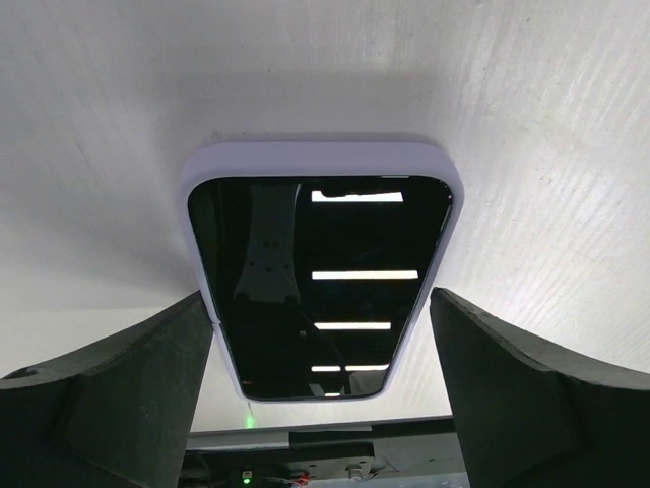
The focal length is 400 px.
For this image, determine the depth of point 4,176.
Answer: 101mm.
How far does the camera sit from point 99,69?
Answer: 83mm.
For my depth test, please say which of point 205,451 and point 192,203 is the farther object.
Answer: Point 205,451.
